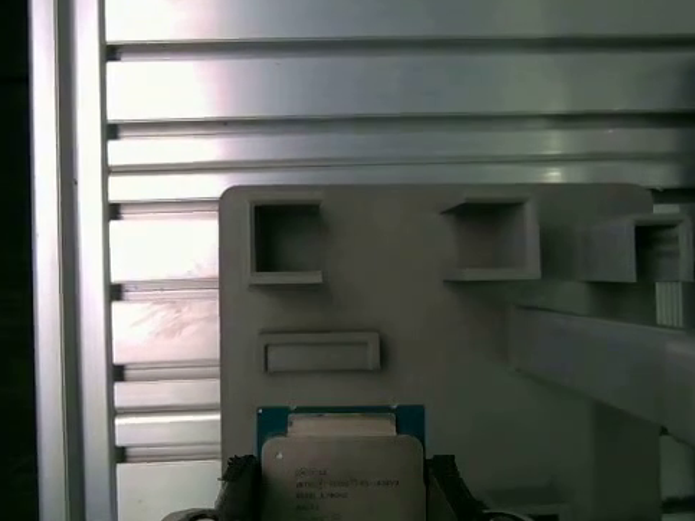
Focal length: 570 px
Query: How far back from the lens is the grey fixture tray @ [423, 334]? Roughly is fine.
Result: About 28 centimetres from the camera.
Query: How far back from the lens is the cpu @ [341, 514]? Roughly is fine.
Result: About 15 centimetres from the camera.
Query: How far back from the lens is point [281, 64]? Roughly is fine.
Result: About 28 centimetres from the camera.
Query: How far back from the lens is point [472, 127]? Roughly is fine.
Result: About 29 centimetres from the camera.
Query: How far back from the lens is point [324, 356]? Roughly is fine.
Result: About 27 centimetres from the camera.
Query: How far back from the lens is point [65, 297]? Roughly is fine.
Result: About 27 centimetres from the camera.
